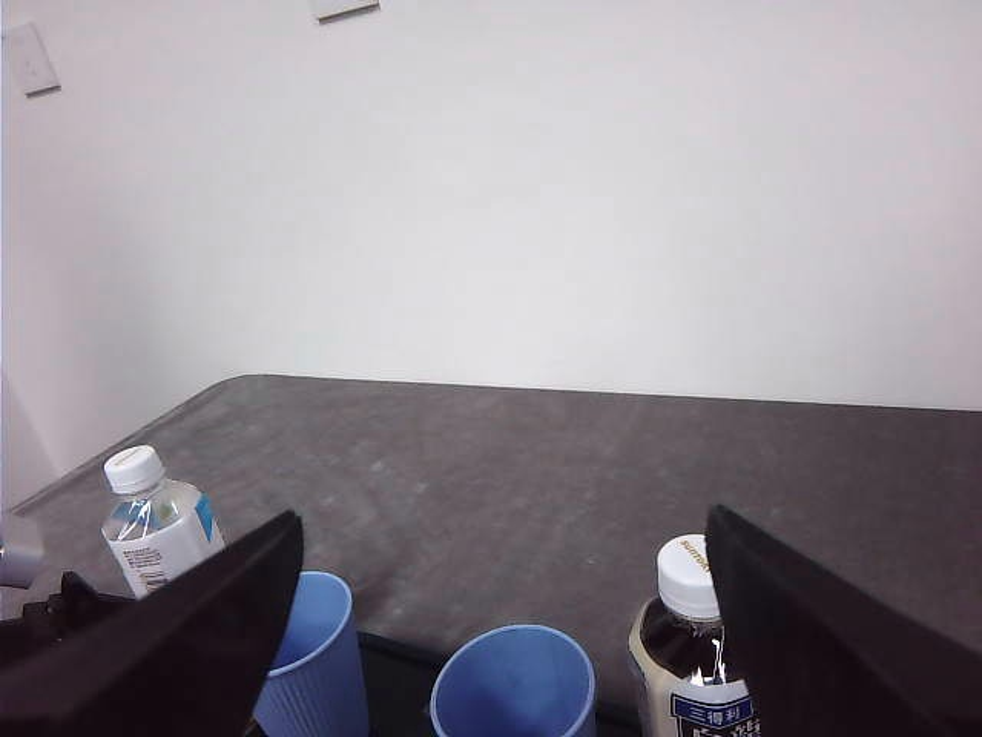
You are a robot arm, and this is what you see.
Suppose the image is cut in two down the middle and only the right piece is saved. Is the bottle at pixel [161, 530] in the saved piece?
no
If air were blown at the bottle at pixel [161, 530] from the photo's middle outward, which way would the bottle at pixel [161, 530] be pushed, left or right?
left
